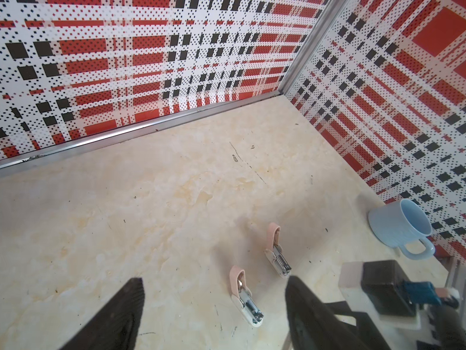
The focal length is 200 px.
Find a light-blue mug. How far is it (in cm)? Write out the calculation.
Location: (399, 223)
Endpoints: (392, 202), (413, 259)
Apparent size = sqrt((413 - 392)**2 + (259 - 202)**2) = 61 px
Actual size ~ 14.7 cm
Depth = focal length * actual size / apparent size = 200 * 14.7 / 61 = 48.2 cm
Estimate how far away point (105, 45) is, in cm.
34.7
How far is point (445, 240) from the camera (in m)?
0.60
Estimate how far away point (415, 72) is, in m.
0.53
